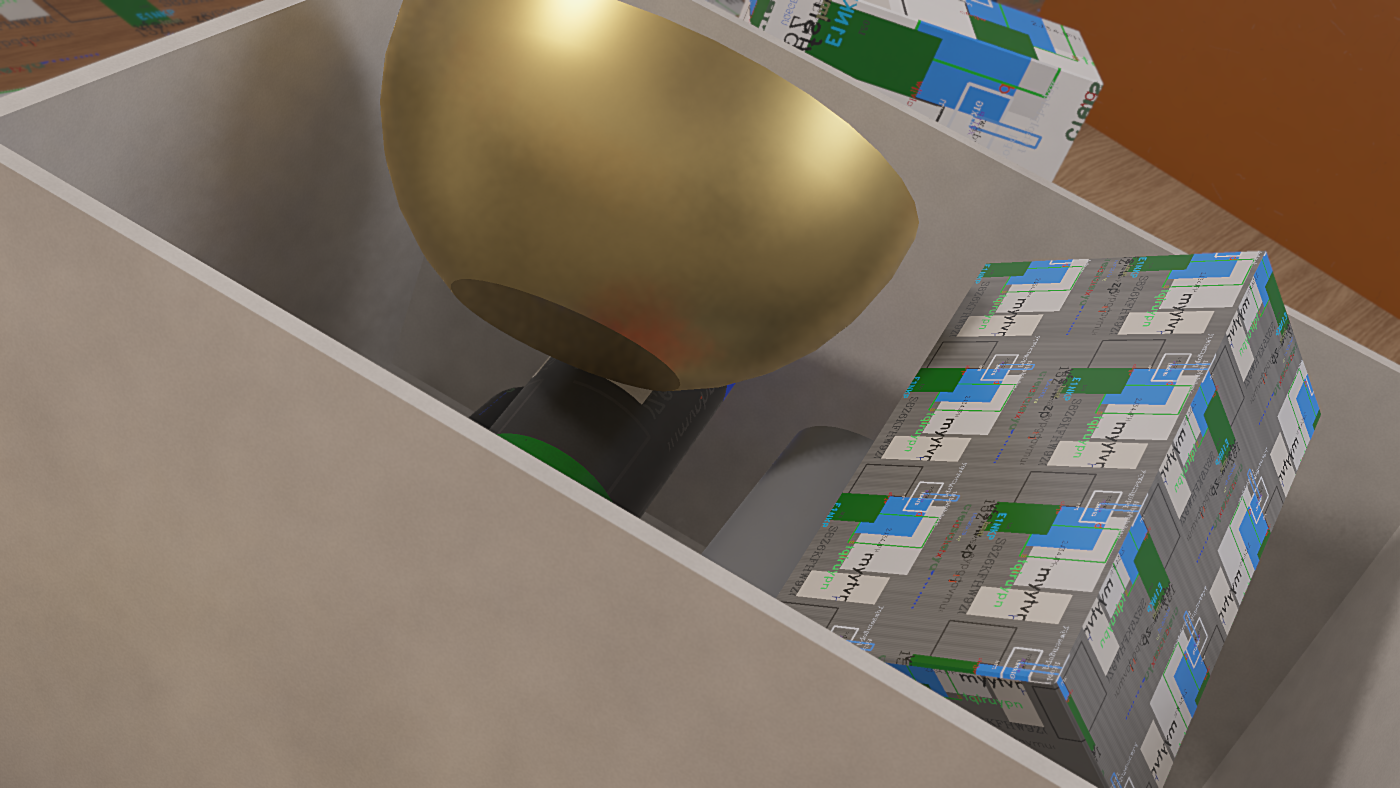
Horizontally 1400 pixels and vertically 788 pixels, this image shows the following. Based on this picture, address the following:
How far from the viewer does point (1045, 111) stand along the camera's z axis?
793 mm

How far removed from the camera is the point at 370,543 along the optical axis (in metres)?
0.42

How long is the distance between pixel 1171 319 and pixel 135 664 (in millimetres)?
306

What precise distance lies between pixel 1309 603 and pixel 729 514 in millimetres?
234

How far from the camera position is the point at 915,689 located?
0.38 meters

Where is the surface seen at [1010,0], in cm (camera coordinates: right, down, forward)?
(65.2, -82.6, 366.8)

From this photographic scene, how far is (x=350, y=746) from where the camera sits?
17.82 inches

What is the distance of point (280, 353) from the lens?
1.333ft

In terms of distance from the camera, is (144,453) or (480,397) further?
(480,397)

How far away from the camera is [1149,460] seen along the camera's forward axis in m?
0.46

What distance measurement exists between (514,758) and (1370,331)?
0.93 metres

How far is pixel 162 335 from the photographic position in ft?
1.37

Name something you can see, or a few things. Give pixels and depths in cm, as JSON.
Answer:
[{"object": "box", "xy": [1074, 501], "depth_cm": 46.4}]

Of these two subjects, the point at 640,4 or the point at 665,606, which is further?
the point at 640,4

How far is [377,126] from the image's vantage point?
0.64m

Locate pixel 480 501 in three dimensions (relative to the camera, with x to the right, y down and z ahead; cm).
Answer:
(-5.0, 2.5, 40.1)

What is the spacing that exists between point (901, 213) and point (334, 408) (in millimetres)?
195

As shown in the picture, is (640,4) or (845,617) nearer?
(845,617)
